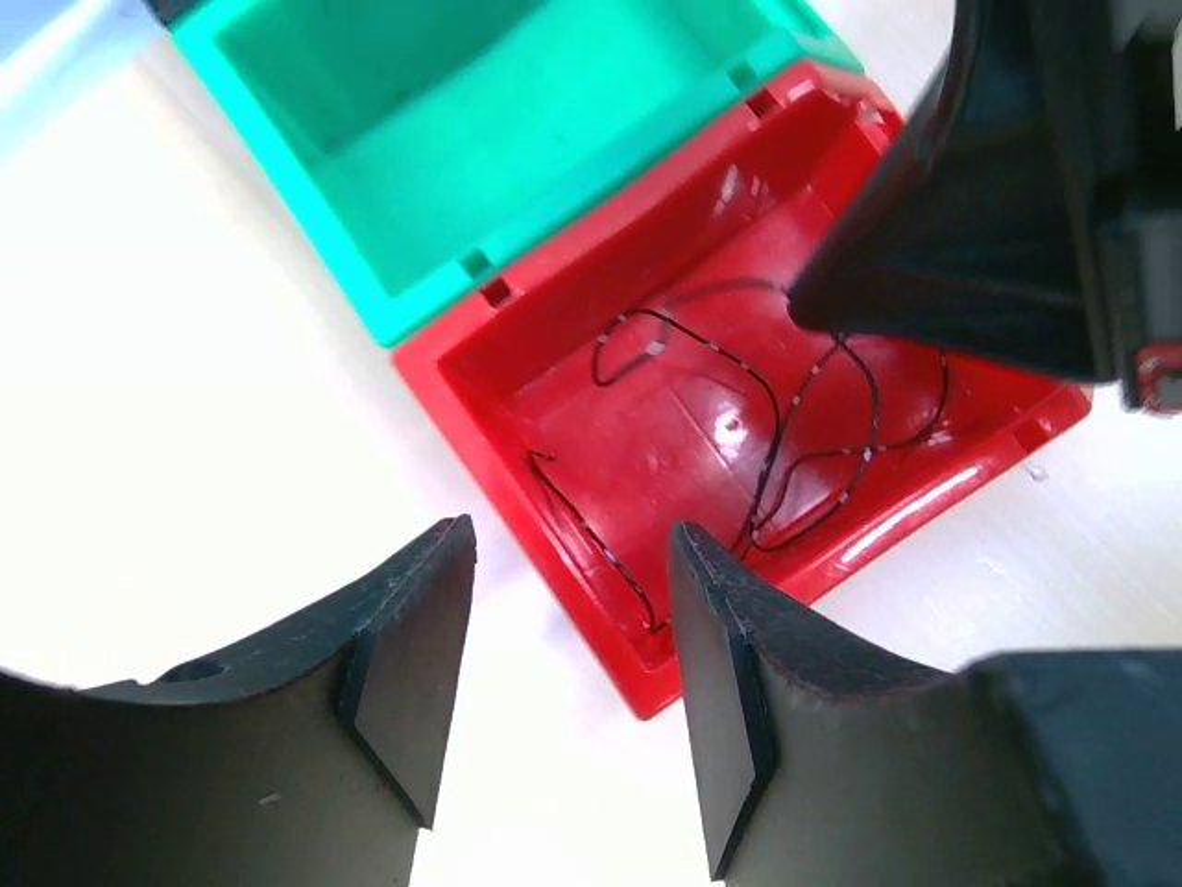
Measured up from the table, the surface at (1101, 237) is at 14.7 cm.
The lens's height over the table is 26.6 cm.
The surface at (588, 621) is 8.0 cm above the table.
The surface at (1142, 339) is 13.8 cm above the table.
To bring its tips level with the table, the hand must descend 11.7 cm.
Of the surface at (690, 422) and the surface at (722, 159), the surface at (690, 422) is lower.
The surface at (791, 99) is 7.7 cm above the table.
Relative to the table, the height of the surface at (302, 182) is 7.8 cm.
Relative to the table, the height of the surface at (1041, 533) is 0.0 cm.
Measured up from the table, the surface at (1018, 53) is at 15.8 cm.
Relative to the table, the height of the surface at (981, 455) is 8.1 cm.
